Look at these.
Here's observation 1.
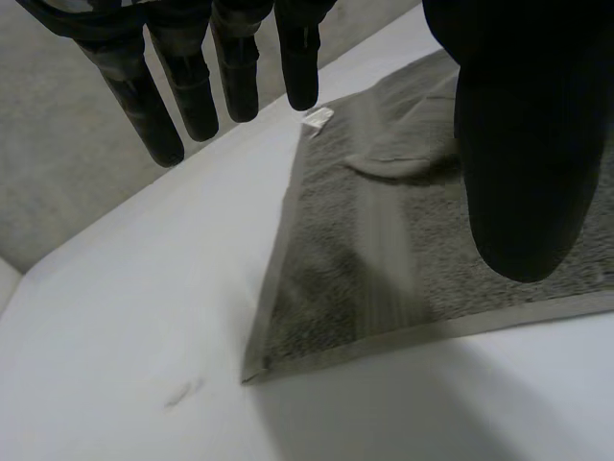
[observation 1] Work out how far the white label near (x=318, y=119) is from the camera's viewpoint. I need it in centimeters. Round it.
50 centimeters
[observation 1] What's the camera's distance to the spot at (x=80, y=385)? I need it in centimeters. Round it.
28 centimeters
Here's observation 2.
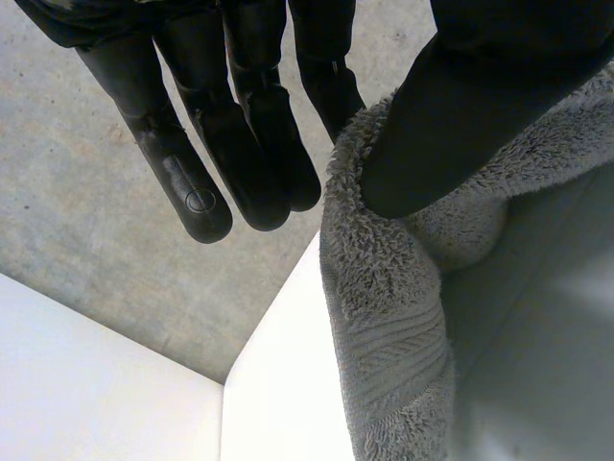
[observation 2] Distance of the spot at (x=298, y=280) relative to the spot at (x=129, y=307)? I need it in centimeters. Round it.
33 centimeters
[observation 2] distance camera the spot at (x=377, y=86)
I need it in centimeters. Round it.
75 centimeters
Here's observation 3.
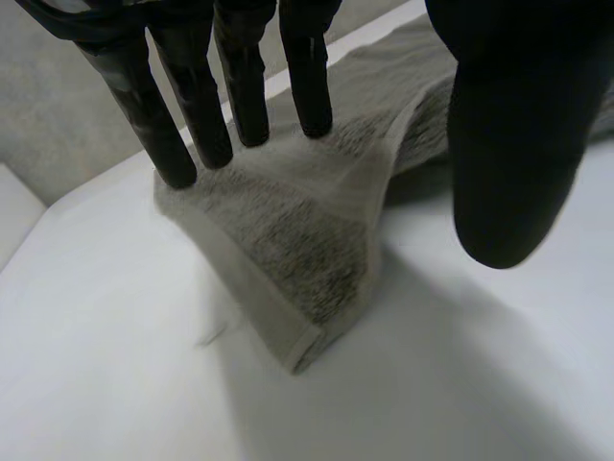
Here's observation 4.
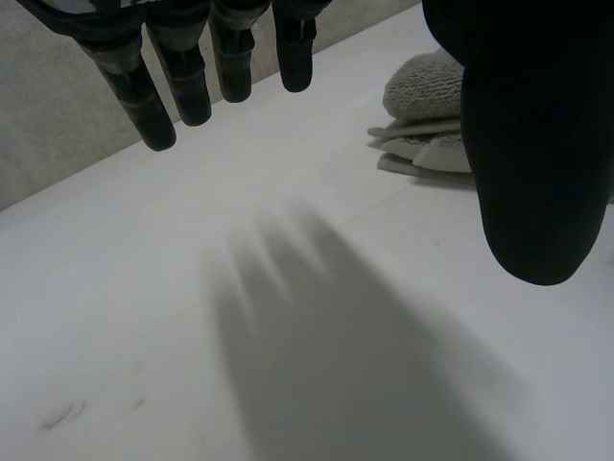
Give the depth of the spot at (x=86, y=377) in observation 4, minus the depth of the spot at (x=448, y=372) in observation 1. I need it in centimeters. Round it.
6 centimeters
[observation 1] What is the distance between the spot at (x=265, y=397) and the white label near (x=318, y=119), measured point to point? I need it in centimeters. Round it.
39 centimeters
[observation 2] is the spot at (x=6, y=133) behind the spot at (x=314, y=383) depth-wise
Yep
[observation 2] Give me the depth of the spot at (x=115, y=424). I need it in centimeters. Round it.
50 centimeters
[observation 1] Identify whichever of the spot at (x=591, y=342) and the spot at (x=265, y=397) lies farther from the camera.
The spot at (x=265, y=397)
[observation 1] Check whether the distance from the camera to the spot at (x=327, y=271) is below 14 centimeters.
Nope
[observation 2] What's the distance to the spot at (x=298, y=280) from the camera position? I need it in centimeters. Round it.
68 centimeters
